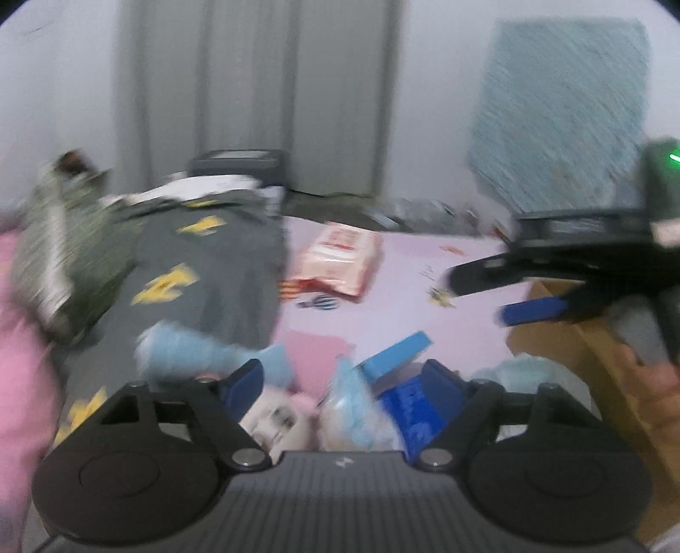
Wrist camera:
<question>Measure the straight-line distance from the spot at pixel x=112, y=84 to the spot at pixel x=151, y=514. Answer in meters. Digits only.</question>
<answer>2.76</answer>
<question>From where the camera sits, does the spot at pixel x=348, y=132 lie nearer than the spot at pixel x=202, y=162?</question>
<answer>no</answer>
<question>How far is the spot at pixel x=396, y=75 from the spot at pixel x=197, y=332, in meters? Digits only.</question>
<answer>2.23</answer>
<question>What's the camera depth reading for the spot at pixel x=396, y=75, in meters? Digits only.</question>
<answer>1.84</answer>
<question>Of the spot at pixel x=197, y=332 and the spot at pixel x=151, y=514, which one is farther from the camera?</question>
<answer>spot at pixel x=197, y=332</answer>
